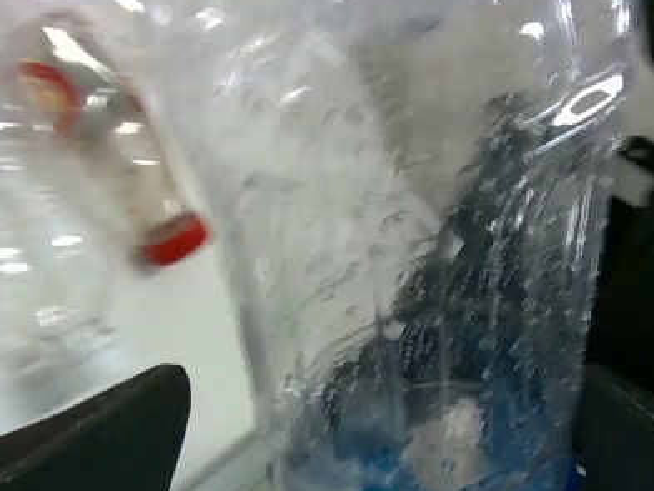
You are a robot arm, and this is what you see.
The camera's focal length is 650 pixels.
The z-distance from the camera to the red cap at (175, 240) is 40.3 centimetres.
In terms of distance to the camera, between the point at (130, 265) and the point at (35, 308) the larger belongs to the point at (130, 265).
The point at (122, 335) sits 38.9 centimetres from the camera.
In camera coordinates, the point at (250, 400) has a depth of 44.8 centimetres.
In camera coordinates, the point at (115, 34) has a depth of 44.0 centimetres.
